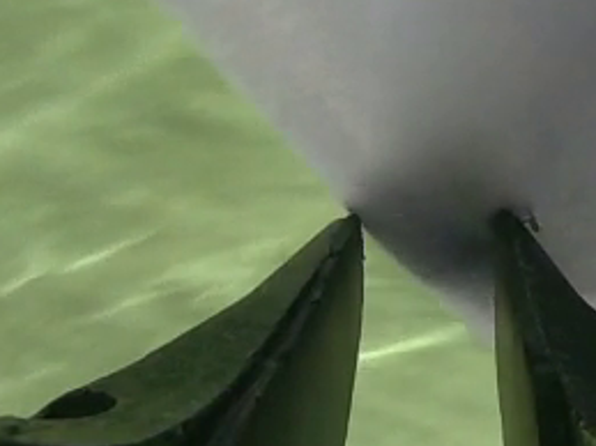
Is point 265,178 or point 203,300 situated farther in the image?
point 203,300

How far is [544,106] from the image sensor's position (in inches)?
5.09

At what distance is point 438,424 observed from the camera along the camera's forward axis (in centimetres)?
21.1

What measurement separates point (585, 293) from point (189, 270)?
0.078m

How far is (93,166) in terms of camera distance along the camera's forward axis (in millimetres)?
169

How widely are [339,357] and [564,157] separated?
0.047m

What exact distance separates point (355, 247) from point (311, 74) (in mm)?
27

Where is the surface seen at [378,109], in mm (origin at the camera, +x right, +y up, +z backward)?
(13, 18, -140)

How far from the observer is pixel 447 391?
197 mm

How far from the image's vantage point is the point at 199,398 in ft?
0.265

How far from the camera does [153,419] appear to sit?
0.245 feet

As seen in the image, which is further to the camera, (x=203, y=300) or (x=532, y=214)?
(x=203, y=300)

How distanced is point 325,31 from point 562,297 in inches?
2.05

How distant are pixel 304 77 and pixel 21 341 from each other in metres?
0.134

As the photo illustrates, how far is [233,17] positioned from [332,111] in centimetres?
2.2

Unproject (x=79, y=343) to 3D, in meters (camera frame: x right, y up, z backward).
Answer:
(-0.051, -0.028, -0.232)

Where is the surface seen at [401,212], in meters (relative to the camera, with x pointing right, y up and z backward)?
(0.018, 0.002, -0.158)

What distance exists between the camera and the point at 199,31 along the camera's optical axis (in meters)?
0.135

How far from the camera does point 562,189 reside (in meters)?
0.143

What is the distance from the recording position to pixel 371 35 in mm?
128
